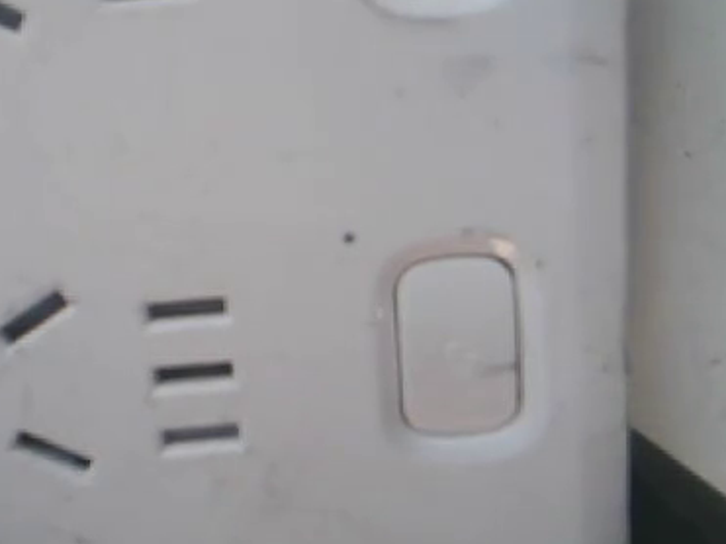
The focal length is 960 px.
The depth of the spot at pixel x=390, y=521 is 7.9 centimetres.
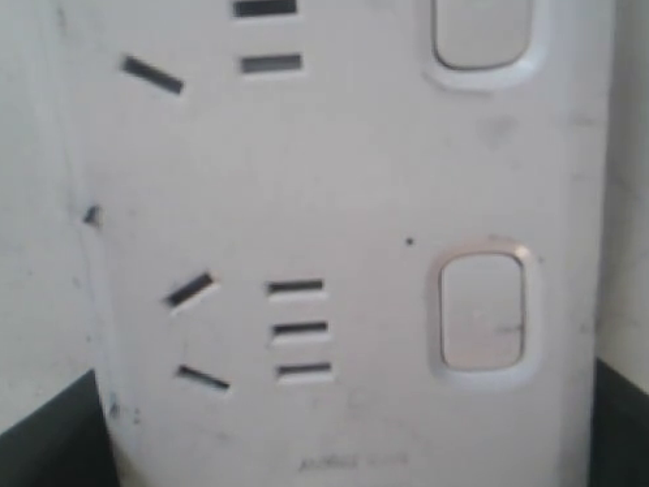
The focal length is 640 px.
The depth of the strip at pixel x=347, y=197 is 6.4 centimetres.
